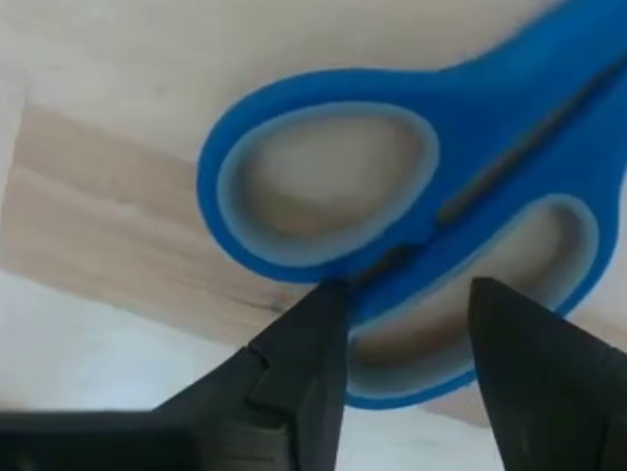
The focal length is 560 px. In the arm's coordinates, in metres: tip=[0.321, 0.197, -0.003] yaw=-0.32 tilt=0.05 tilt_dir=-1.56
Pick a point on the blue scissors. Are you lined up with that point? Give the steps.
Blue scissors: at (442, 218)
Where the gripper would land: (411, 298)
Error right in the image ≈ 0.005 m
Error up in the image ≈ 0.017 m
Image right, in the arm's axes = (cos(yaw), sin(yaw)) = (cos(-0.32), sin(-0.32)) = (0.949, -0.315)
Image up, in the arm's axes = (-sin(yaw), cos(yaw)) = (0.315, 0.949)
Move = error right × image right + error up × image up = 0.005 × (0.949, -0.315) + 0.017 × (0.315, 0.949) = (0.010, 0.015) m
New position = tip + move = (0.321, 0.197) + (0.010, 0.015) = (0.331, 0.212) m
Length of the move = √(0.010² + 0.015²) = 0.018 m
Lined up (within 0.02 m)? 0.018 < 0.02, so yes
